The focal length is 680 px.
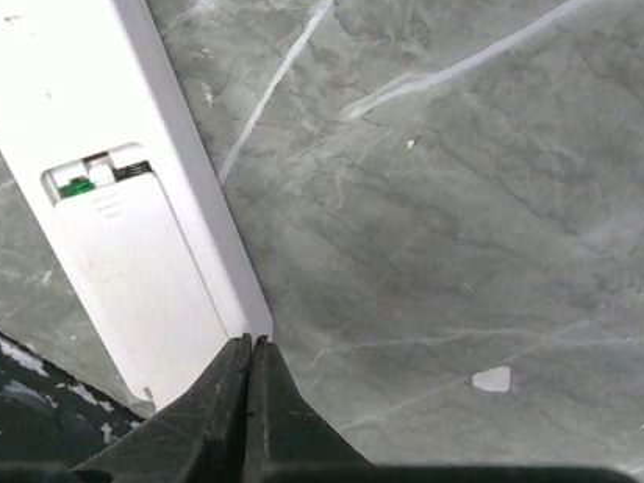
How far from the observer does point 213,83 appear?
14.7 cm

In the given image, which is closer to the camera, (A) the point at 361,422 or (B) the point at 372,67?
(B) the point at 372,67

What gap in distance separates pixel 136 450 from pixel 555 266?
0.115 metres

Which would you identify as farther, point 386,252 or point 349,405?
point 349,405

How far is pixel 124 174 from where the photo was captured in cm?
13.3

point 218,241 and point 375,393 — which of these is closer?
point 218,241

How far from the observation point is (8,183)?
0.158 metres

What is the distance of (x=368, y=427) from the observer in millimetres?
188

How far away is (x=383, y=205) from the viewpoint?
0.519ft

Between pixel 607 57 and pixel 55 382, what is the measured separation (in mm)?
159

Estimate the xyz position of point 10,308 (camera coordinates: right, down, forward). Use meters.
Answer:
(-0.083, 0.018, 0.175)

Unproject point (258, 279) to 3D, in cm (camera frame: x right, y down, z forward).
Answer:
(-1.6, 0.9, 16.8)

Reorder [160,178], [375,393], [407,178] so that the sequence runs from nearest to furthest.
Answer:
[160,178] → [407,178] → [375,393]

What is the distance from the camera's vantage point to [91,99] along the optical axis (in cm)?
12.6

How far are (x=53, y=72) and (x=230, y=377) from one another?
0.065 metres

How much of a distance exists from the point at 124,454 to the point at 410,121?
9.6 centimetres

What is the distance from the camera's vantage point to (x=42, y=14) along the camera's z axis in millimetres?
119

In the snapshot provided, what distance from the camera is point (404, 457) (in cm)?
19.3

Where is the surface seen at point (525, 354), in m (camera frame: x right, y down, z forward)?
(0.052, 0.029, 0.176)

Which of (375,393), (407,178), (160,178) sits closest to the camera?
(160,178)

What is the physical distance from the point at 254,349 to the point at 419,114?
0.201ft

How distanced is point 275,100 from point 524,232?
0.065 m

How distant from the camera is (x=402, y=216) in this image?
0.524 feet
